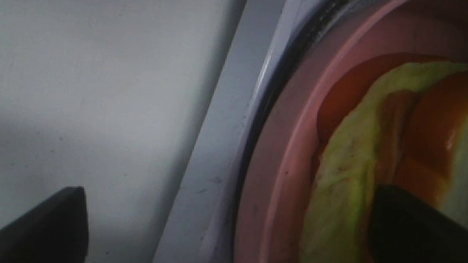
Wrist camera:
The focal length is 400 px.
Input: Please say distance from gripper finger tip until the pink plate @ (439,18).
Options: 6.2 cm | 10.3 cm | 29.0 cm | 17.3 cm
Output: 17.3 cm
